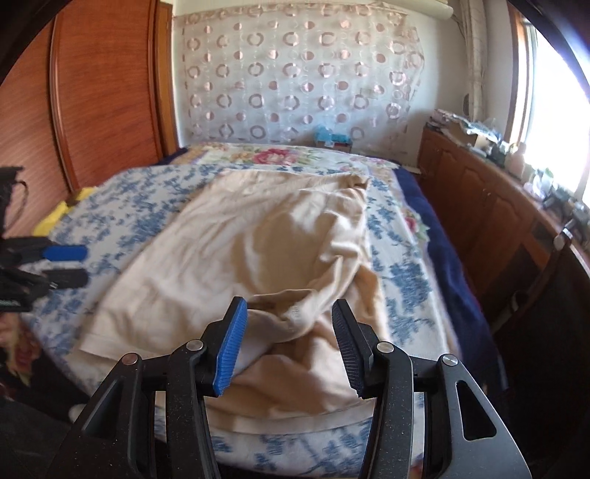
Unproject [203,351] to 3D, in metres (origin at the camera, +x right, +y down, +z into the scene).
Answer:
(-0.030, 0.038, 0.070)

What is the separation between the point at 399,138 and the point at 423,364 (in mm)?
2224

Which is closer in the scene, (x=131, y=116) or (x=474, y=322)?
(x=474, y=322)

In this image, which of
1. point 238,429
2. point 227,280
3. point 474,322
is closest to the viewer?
point 238,429

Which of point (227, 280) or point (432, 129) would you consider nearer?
point (227, 280)

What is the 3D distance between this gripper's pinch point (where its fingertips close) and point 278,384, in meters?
0.050

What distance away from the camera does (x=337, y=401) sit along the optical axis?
0.346ft

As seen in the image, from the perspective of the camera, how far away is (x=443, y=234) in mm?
741

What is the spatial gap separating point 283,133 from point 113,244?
201.6 centimetres

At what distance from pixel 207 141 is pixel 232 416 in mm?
2438

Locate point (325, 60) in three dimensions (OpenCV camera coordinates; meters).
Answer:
(0.314, -1.577, 1.464)

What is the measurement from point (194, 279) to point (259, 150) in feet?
4.267

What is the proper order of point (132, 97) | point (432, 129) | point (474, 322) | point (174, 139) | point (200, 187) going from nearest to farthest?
point (200, 187) < point (474, 322) < point (132, 97) < point (432, 129) < point (174, 139)

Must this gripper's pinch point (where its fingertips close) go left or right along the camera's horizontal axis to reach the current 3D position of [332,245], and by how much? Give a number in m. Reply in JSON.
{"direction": "right", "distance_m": 0.035}

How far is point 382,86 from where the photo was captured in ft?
4.929

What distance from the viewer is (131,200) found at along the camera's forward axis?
1.155 ft

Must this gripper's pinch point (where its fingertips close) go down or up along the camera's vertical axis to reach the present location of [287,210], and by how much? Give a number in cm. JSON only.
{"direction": "up", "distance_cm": 7.5}

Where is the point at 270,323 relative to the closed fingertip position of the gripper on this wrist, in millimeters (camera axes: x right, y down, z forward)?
(-12, 11, 1)

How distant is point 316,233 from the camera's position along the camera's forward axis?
214 mm

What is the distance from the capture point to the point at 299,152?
1310 millimetres

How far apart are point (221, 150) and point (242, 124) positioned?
0.847 metres

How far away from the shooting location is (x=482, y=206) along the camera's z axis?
95.8 centimetres

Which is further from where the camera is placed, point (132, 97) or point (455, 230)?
point (455, 230)

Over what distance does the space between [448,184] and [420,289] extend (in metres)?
1.639

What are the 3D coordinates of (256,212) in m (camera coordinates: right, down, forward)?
(-0.040, -0.039, 0.278)

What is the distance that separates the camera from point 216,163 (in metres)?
1.177

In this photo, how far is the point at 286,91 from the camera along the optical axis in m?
1.702
